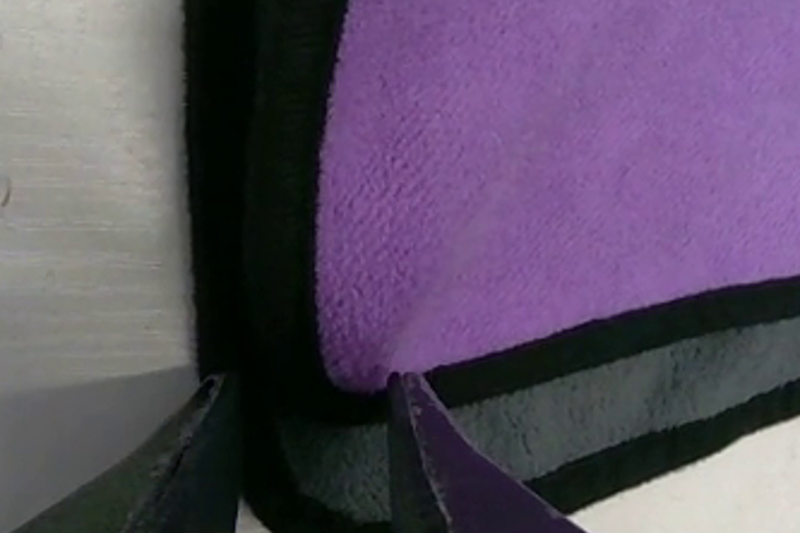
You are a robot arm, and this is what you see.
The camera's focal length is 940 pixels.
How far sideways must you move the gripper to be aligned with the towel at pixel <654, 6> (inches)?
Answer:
2.3 right
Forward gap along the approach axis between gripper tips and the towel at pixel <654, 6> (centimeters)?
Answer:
5.6
